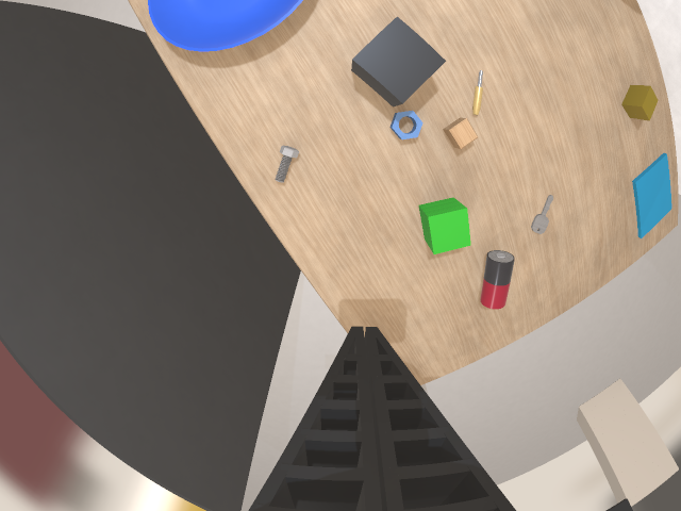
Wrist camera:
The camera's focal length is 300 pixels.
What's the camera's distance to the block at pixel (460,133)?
The depth is 0.241 m.
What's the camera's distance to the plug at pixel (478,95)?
The depth is 0.236 m.
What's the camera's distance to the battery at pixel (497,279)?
The depth is 0.295 m.
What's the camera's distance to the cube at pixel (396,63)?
The depth is 0.191 m.
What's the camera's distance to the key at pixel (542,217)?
The depth is 0.290 m.
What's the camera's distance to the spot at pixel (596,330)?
The depth is 1.586 m.
